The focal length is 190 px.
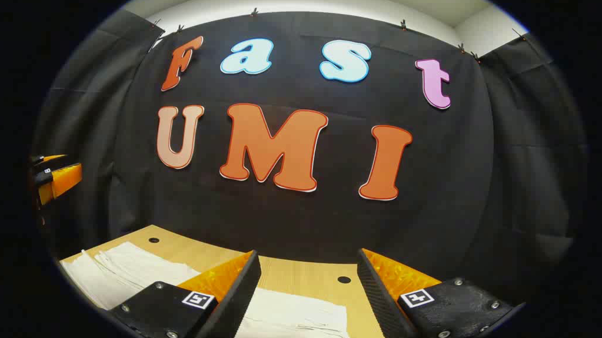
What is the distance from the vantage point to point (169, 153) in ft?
2.22

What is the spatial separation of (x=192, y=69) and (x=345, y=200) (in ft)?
3.01

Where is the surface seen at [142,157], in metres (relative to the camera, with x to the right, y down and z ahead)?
(-0.734, -0.085, 0.670)

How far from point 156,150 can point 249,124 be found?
0.46m

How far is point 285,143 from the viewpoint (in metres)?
0.65

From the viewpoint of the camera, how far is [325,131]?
65.4 centimetres

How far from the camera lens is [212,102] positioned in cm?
66.1

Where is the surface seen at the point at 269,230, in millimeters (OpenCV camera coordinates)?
(-119, 258, 682)

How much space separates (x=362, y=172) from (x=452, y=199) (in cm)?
49.2

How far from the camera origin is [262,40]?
65.0 cm

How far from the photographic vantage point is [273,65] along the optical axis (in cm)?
64.9

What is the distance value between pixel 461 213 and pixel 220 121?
116.1 cm

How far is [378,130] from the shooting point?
2.139 ft

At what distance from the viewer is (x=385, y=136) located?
65.3 centimetres

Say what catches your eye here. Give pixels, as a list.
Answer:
- wooden table (293, 270)
